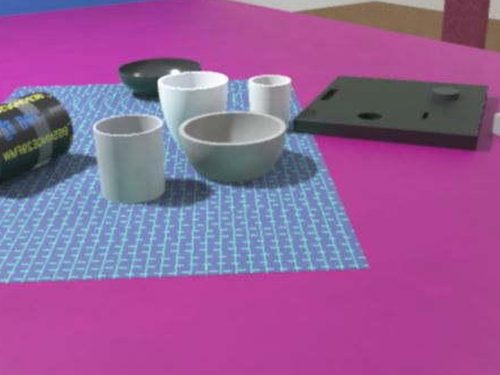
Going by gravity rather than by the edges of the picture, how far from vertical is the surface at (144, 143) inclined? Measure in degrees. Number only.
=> 1
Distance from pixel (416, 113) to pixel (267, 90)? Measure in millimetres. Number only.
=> 177
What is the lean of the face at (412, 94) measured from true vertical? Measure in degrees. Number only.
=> 90
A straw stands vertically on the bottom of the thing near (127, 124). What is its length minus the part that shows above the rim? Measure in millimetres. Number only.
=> 64
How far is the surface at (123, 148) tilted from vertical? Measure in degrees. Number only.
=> 1
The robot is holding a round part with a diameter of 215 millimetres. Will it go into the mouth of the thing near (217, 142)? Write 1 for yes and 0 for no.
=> 0
